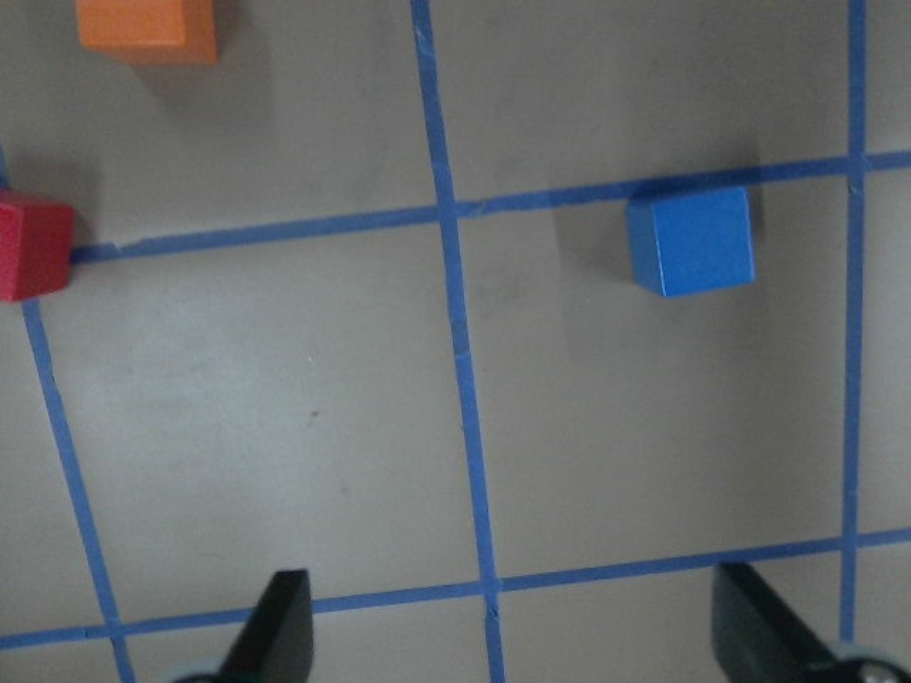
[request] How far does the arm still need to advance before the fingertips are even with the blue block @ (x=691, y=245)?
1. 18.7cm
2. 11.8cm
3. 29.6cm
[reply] 1. 18.7cm
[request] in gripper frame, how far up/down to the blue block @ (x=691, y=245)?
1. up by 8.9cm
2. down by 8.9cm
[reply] 1. up by 8.9cm
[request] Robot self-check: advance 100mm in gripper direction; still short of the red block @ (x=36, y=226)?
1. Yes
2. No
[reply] 1. Yes
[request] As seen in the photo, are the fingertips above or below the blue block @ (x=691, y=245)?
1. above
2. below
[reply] 2. below
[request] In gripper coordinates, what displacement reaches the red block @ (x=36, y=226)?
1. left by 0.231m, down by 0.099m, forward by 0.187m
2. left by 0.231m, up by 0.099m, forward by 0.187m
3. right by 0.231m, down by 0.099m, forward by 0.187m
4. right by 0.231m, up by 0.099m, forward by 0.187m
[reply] 2. left by 0.231m, up by 0.099m, forward by 0.187m
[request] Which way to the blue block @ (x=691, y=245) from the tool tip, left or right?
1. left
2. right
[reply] 2. right
